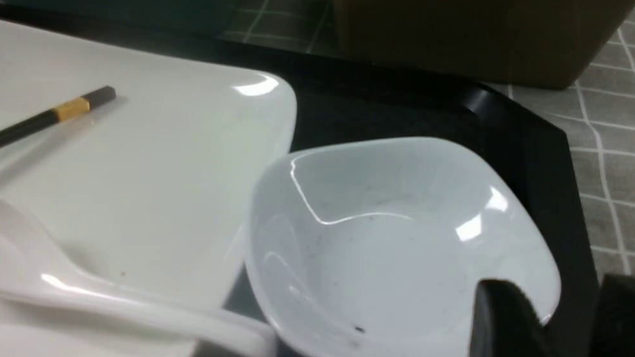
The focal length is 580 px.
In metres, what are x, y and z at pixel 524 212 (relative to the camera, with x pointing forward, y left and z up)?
(0.271, -0.098, -0.016)

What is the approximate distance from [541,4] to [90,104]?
0.274 meters

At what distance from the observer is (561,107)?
393mm

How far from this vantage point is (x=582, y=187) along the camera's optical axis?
1.079ft

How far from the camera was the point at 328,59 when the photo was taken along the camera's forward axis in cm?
39.8

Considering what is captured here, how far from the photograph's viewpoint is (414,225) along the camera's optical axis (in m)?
0.295

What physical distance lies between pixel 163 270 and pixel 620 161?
274 millimetres

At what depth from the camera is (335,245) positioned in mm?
283

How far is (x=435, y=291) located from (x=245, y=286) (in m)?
0.086

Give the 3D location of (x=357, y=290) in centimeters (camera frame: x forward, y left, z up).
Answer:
(26.4, -1.8, -5.1)

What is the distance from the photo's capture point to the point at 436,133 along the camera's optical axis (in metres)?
0.363

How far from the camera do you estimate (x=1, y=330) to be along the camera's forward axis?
23.8 centimetres

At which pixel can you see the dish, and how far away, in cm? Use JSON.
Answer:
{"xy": [386, 248], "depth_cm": 28.3}

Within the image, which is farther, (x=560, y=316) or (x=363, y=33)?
(x=363, y=33)

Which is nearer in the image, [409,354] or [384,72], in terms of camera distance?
[409,354]

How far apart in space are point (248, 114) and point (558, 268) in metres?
0.191

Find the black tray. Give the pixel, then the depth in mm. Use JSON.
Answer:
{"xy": [540, 170], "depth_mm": 315}

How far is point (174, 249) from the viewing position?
0.273m

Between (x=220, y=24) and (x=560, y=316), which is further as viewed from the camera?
(x=220, y=24)
